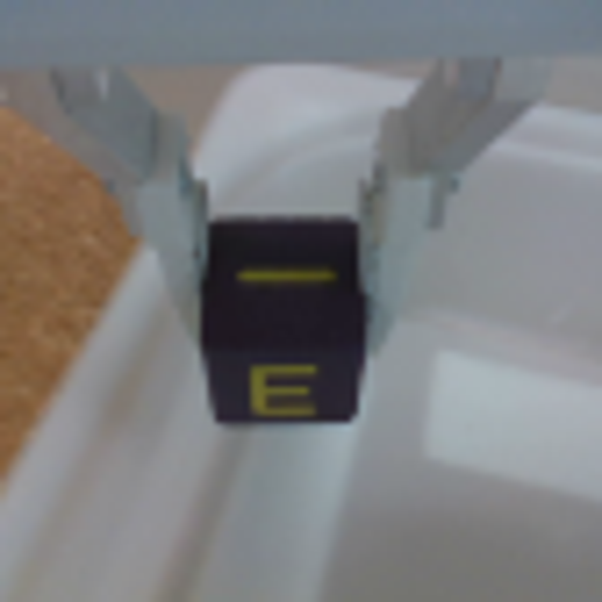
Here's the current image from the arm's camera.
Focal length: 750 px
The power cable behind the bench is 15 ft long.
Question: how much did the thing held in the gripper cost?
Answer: Can't tell its price from a photo.

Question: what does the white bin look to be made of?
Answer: Looks like plastic

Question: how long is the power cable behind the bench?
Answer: 15 ft

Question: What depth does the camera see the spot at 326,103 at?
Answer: Around 25.7 cm

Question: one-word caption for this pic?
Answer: Grasping

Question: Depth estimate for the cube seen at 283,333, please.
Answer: Around 17.0 cm

